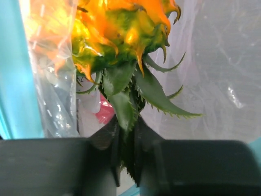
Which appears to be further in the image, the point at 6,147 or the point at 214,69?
the point at 214,69

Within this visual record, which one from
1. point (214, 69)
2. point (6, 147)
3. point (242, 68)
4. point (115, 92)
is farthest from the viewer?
point (214, 69)

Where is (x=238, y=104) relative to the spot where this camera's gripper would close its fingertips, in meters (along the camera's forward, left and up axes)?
(0.170, -0.220, 0.006)

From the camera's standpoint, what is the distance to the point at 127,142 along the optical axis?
0.363 feet

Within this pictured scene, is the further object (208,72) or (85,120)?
(85,120)

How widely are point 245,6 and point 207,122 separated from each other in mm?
281

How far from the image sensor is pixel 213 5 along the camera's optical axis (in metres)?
0.416

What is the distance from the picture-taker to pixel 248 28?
34.9 centimetres

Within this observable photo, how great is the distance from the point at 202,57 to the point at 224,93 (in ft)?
0.353

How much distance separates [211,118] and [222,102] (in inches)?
1.64

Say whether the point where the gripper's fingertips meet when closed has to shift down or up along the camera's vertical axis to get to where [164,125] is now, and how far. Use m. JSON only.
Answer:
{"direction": "down", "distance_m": 0.053}

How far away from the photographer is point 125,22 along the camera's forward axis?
4.27 inches

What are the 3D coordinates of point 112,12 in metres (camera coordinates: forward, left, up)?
(0.105, 0.012, 0.057)

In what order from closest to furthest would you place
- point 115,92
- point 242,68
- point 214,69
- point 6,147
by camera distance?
point 6,147 → point 115,92 → point 242,68 → point 214,69

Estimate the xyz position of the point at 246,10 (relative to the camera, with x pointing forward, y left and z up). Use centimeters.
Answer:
(36.3, -26.4, 20.0)

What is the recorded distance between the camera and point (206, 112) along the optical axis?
1.152ft

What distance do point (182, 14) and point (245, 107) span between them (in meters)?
0.318

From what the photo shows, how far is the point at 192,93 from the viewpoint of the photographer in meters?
0.384

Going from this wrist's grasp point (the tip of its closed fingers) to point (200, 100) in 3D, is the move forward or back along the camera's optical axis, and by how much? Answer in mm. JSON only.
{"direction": "forward", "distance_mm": 217}

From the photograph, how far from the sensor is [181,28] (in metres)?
0.459

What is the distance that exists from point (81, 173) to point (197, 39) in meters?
0.457

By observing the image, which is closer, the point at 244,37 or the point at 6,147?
the point at 6,147

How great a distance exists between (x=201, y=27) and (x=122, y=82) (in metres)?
0.398

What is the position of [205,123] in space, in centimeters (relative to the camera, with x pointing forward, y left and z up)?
(34.7, -16.2, -5.6)

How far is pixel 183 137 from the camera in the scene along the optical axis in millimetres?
367

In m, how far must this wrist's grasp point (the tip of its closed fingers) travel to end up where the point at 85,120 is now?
0.486

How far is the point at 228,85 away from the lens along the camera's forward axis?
34.1 centimetres
